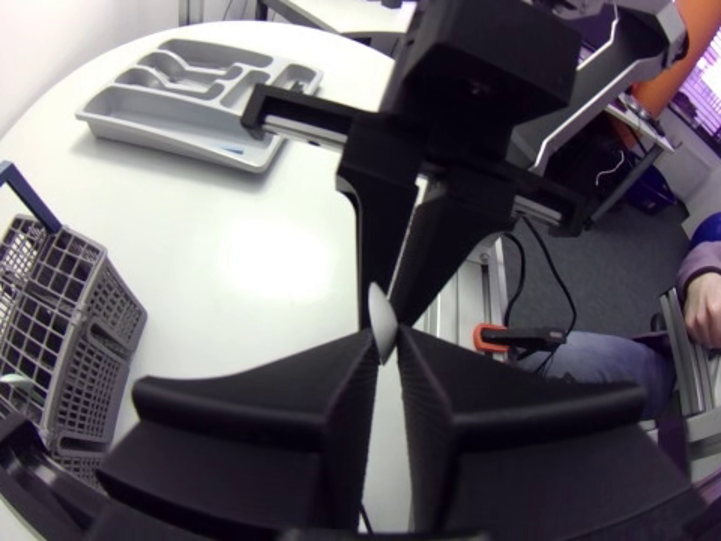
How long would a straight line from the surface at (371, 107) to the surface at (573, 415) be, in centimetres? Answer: 61.3 cm
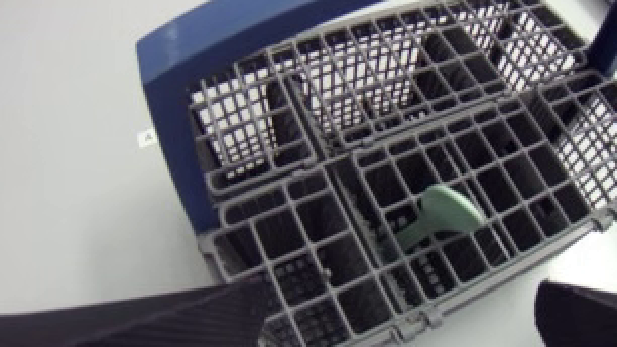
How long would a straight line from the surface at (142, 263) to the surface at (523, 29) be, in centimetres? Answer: 28.5 cm
